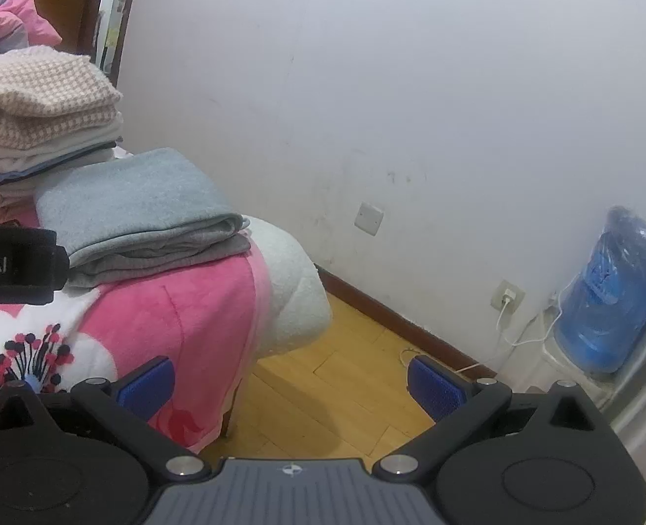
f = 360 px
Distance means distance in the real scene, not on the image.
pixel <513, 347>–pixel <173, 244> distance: 1141 millimetres
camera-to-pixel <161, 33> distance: 1511 millimetres
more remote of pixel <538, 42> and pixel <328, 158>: pixel <328, 158>
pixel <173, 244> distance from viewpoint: 400 millimetres
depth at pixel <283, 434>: 840 millimetres
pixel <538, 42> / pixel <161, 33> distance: 1725 millimetres
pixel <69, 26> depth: 1869 millimetres
